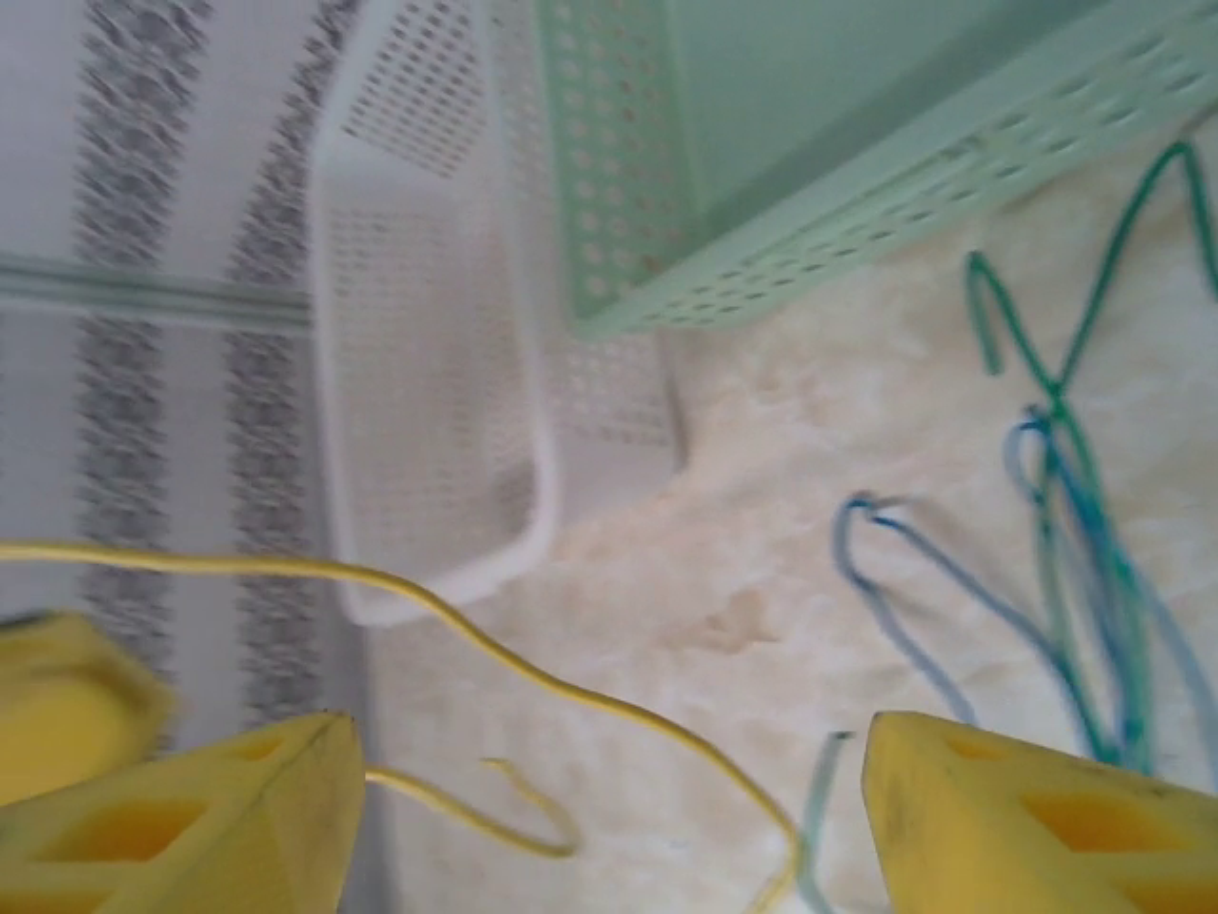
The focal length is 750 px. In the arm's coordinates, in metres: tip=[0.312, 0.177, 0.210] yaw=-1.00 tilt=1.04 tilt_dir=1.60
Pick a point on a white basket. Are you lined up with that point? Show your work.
White basket: pixel (480, 429)
Going straight down, the gripper lands at: (1198, 594)
Offset right in the image ≈ -0.409 m
Offset up in the image ≈ 0.064 m
Image right, in the arm's axes = (cos(yaw), sin(yaw)) = (cos(-1.00), sin(-1.00)) = (0.540, -0.841)
Image up, in the arm's axes = (-sin(yaw), cos(yaw)) = (0.841, 0.540)
Move = offset right × image right + offset up × image up = -0.409 × (0.540, -0.841) + 0.064 × (0.841, 0.540) = (-0.167, 0.379) m
Target = tip + move = (0.312, 0.177) + (-0.167, 0.379) = (0.145, 0.556) m
Length of the move = √((-0.167)² + 0.379²) = 0.414 m
Lined up (within 0.02 m)? 0.414 ≥ 0.02, so no
